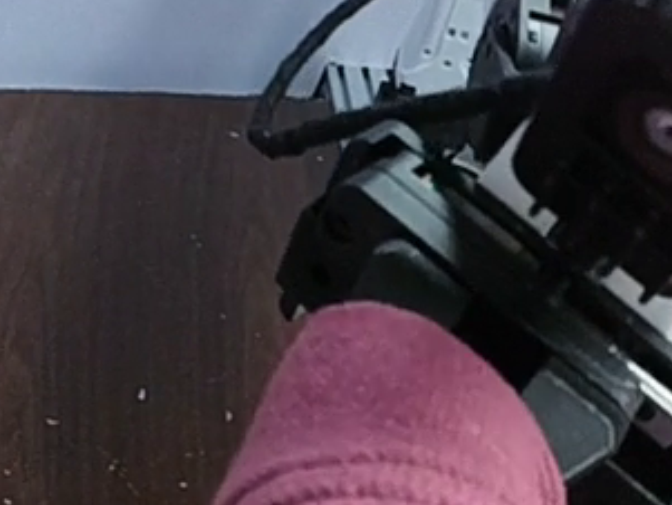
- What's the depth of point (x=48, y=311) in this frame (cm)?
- about 56.2 centimetres
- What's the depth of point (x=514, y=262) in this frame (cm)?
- about 13.8 centimetres
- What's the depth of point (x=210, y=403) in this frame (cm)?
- about 53.0 centimetres
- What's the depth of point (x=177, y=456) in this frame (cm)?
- about 49.7 centimetres
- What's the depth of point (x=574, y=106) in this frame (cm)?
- about 9.1 centimetres
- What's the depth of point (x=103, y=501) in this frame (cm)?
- about 46.4 centimetres
